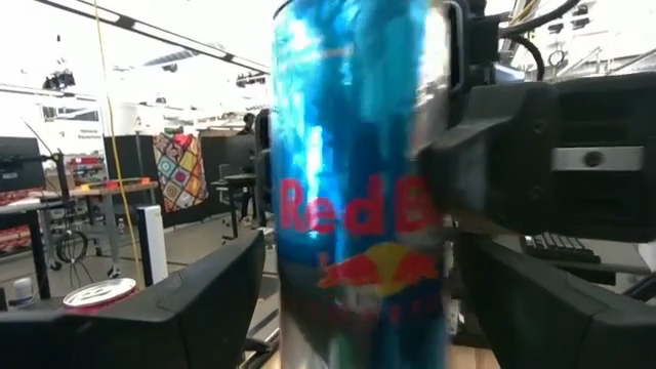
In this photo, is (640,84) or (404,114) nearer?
(404,114)

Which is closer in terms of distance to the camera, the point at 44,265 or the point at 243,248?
the point at 243,248

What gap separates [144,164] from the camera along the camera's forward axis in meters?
5.10

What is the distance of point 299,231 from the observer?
9.6cm

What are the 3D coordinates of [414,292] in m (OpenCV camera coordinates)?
(0.023, 0.029, 0.093)

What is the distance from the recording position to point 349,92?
0.09 metres

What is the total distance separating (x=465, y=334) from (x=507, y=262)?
640 mm

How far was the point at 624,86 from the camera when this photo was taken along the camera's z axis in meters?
0.12

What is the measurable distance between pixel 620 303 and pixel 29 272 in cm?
443.4

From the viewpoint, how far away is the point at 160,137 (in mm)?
5443

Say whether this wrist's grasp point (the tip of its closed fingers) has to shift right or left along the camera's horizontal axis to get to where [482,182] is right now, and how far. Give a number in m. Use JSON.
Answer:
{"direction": "right", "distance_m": 0.036}

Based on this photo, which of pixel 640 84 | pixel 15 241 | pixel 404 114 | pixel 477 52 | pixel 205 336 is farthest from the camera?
pixel 15 241

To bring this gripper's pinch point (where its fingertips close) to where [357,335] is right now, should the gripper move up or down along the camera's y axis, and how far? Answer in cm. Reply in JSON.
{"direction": "down", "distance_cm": 2.3}

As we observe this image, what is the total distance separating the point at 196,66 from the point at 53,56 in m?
1.88

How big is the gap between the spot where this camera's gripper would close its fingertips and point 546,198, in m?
0.07

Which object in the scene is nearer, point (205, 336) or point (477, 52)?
point (205, 336)

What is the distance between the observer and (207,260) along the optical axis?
81 mm

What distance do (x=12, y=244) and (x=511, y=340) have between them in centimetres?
506.9

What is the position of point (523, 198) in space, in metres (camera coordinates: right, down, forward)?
(0.070, 0.004, 0.121)

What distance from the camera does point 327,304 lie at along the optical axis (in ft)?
0.31

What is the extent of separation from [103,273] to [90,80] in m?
3.23

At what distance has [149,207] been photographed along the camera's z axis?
238.0 centimetres

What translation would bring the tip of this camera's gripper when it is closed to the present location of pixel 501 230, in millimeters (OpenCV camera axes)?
(49, -4, 5)

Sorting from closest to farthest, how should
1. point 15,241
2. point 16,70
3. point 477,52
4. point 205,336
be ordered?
point 205,336
point 477,52
point 15,241
point 16,70

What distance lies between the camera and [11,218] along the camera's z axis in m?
2.49

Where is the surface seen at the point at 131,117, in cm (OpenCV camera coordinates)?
(-313.9, -110.6, 518.7)

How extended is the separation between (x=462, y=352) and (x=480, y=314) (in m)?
0.60
